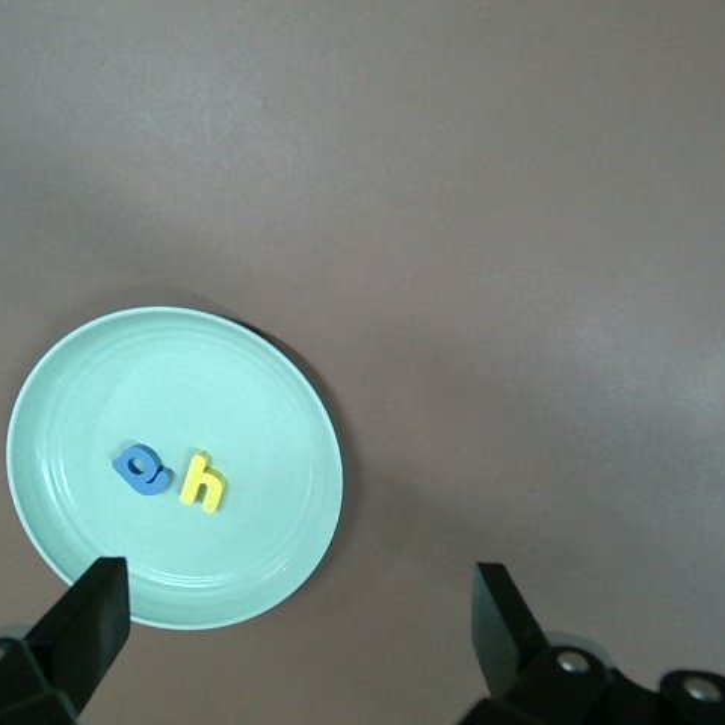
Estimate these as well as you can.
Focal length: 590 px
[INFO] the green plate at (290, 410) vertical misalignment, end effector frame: 2.2 centimeters up
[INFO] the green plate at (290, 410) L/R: Left
